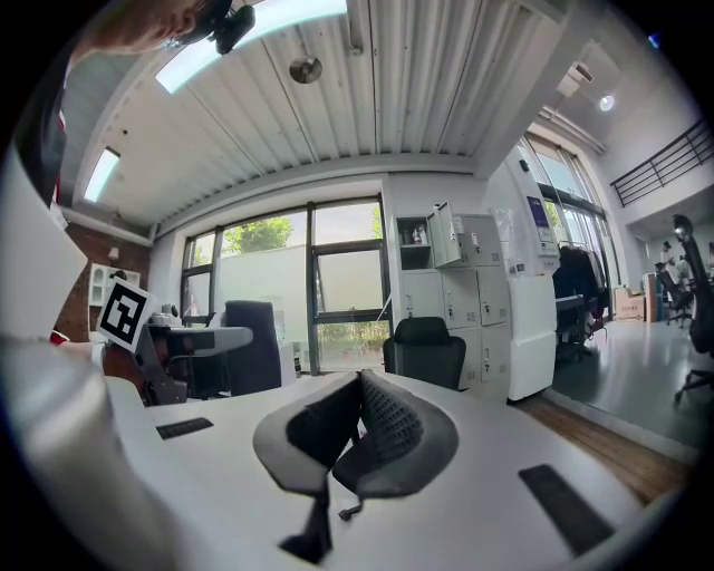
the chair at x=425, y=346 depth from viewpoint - 1.02 meters
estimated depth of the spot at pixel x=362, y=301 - 2.04 meters
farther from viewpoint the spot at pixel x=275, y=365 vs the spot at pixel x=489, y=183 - the spot at pixel x=489, y=183
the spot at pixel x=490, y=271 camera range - 1.13 meters
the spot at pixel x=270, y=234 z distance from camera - 2.17 meters
